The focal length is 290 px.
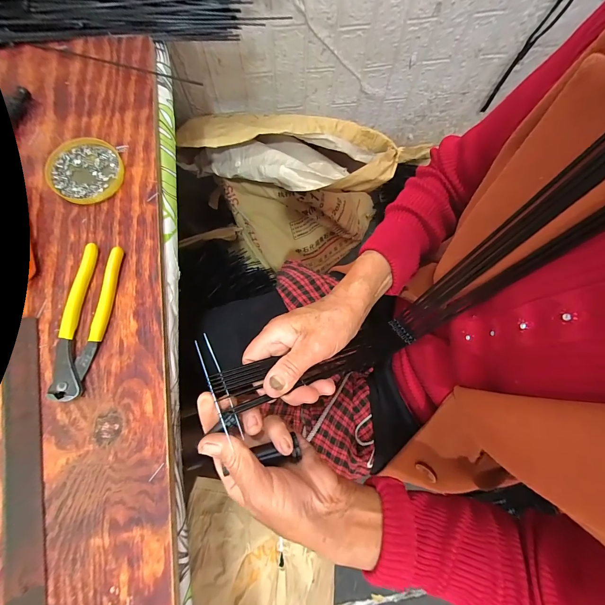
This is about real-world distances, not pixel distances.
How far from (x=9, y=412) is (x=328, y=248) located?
95.3 cm

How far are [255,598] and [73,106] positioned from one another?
89.3cm

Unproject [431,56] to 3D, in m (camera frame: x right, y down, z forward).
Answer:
(0.330, -0.632, 0.745)

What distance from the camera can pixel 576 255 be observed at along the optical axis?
167mm

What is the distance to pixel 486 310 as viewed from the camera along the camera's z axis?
0.235 metres

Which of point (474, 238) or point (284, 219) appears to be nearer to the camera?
point (474, 238)

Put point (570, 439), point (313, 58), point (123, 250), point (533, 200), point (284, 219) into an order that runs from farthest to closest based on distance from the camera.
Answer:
point (284, 219)
point (313, 58)
point (123, 250)
point (533, 200)
point (570, 439)

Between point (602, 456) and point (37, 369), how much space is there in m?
0.447

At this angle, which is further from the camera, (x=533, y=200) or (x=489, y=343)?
(x=489, y=343)

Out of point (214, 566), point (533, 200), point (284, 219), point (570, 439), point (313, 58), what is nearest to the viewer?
point (570, 439)

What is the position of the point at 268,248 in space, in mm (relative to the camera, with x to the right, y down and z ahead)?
(-117, -183, 986)

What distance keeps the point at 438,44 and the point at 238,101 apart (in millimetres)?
524

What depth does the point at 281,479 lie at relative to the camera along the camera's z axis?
225mm

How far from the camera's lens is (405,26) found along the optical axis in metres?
0.669

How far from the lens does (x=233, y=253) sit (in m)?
1.104

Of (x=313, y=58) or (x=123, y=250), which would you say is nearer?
(x=123, y=250)

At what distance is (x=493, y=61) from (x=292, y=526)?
1110 millimetres

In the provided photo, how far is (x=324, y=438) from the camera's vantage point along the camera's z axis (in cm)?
44.6

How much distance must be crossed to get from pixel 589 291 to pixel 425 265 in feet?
0.719

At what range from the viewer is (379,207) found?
115.8 centimetres

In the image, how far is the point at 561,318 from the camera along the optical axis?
0.565ft

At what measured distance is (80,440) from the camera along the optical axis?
28.8 cm

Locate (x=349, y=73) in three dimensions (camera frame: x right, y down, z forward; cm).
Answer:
(12.4, -60.2, 76.3)
